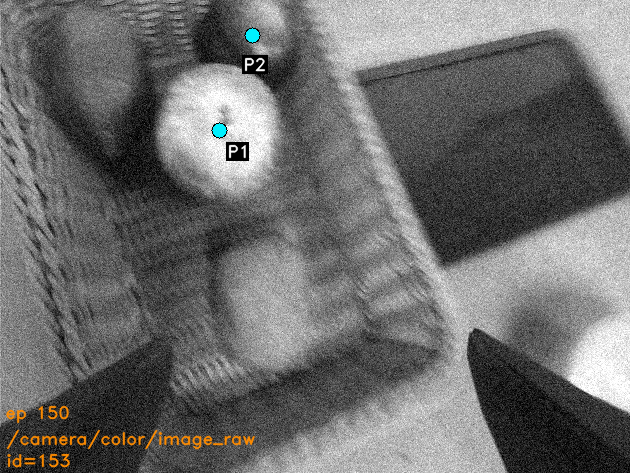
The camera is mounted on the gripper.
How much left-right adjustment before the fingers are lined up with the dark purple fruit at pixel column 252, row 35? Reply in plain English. For the fingers to line up with the dark purple fruit at pixel column 252, row 35, the hand should shift 4.1 centimeters left.
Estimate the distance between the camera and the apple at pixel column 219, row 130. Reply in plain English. The camera is separated from the apple at pixel column 219, row 130 by 23.0 centimeters.
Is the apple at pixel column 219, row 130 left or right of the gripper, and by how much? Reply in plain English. Centering the tool tip on the apple at pixel column 219, row 130 calls for a sideways translation of 5.4 centimeters left.
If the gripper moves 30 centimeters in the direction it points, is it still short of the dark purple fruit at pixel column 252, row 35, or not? No.
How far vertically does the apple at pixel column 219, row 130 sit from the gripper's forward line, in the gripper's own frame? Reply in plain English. The end-effector-frame vertical offset from the gripper line to the apple at pixel column 219, row 130 comes out to 4.2 centimeters up.
